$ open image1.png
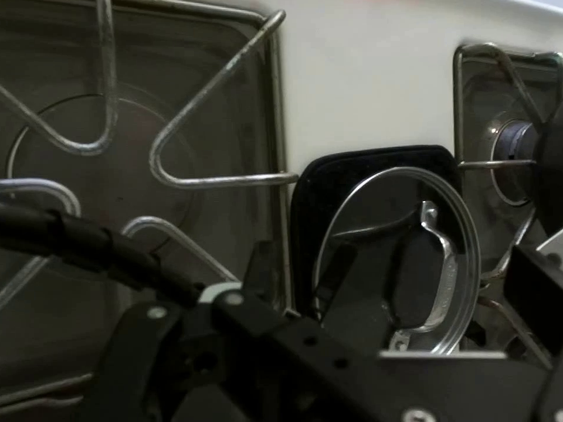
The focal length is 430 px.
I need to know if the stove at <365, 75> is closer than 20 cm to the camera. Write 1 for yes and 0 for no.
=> 0
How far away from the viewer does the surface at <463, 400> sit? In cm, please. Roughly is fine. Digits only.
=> 8
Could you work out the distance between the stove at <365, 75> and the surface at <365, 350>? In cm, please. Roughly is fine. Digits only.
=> 20
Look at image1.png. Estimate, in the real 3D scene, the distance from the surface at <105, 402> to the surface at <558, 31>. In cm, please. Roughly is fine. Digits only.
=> 52
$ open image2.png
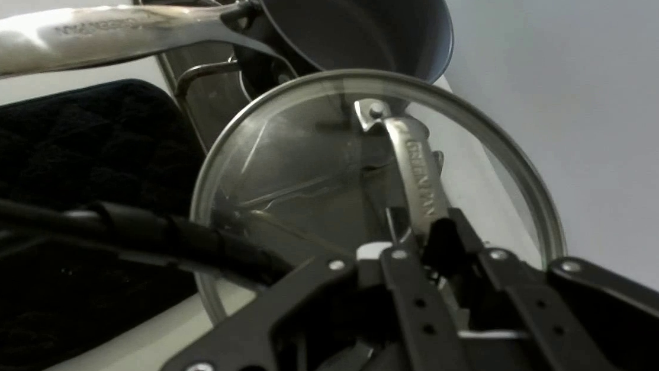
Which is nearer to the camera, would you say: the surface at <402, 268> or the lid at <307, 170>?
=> surface at <402, 268>
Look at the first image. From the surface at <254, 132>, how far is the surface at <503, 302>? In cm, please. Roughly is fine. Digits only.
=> 28
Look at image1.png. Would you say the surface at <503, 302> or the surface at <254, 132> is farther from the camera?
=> surface at <503, 302>
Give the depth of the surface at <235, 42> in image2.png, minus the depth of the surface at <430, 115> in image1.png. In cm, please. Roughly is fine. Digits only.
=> -10
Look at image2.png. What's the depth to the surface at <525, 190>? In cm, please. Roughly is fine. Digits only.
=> 21
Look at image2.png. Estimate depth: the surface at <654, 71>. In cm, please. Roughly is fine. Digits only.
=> 37
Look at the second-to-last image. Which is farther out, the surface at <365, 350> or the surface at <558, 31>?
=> surface at <558, 31>
